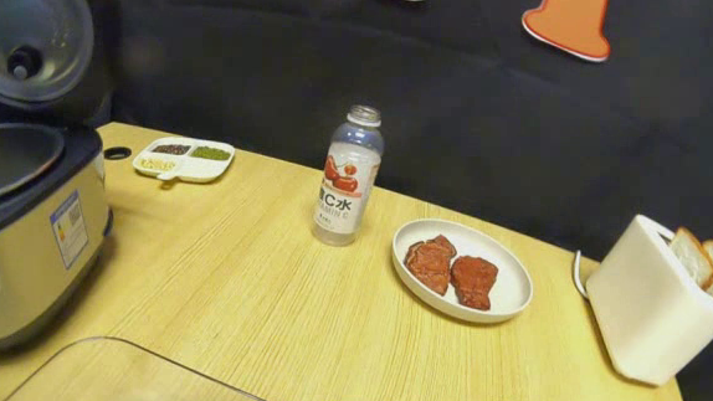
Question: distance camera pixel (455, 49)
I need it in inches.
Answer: 24.1 inches

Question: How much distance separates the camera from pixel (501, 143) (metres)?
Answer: 0.667 metres

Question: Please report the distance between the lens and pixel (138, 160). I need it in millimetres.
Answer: 592 millimetres

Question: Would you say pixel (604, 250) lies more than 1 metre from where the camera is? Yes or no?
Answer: no

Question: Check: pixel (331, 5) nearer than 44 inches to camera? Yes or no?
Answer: yes

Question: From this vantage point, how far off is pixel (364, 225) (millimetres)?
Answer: 579 millimetres

